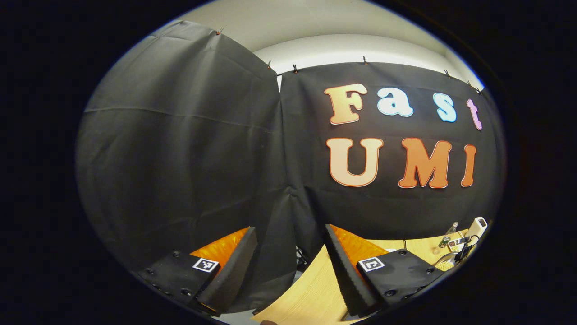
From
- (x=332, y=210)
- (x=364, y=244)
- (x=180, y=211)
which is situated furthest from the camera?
(x=332, y=210)

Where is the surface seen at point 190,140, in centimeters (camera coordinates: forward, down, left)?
(40.0, -9.4, 32.6)

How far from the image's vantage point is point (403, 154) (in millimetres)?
571

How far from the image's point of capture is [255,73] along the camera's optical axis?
2.421 ft

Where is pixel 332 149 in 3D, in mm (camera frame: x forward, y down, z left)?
(773, -99, -251)

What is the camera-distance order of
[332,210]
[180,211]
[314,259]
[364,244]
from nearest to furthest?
[364,244] < [180,211] < [314,259] < [332,210]

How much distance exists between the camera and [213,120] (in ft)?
1.593

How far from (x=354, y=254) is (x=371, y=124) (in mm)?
773

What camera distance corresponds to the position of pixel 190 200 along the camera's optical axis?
38.3 cm

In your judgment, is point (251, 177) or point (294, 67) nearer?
point (251, 177)

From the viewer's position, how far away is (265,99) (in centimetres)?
81.6

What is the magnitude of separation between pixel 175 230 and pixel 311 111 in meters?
0.986

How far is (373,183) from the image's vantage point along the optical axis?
650 mm

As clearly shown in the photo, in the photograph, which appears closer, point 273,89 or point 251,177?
point 251,177

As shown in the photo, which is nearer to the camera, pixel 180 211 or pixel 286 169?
pixel 180 211

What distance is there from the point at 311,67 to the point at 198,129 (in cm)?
100.6

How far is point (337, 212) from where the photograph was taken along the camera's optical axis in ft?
2.421

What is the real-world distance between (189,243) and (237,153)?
1.492 feet

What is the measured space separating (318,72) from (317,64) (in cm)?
17.6

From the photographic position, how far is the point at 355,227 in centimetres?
68.6

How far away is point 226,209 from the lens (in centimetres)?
51.1

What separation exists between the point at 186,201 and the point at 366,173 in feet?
2.614

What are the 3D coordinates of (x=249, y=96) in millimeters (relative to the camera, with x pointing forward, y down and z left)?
(687, -423, 207)
